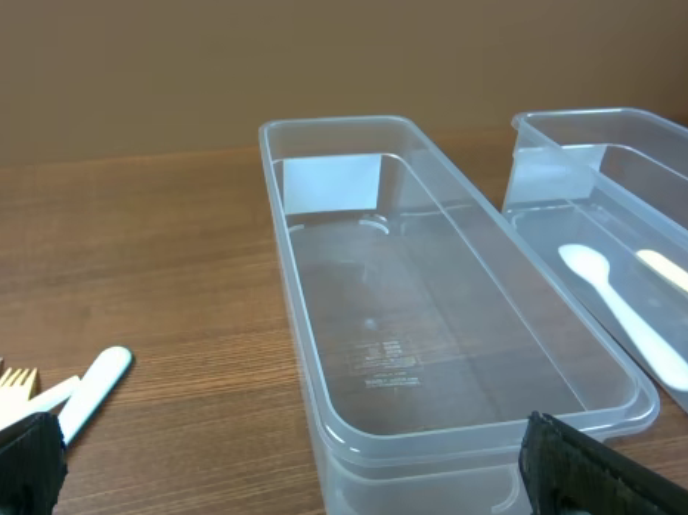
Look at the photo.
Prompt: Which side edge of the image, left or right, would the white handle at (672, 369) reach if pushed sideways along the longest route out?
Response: left

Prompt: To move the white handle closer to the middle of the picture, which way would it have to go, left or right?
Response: left

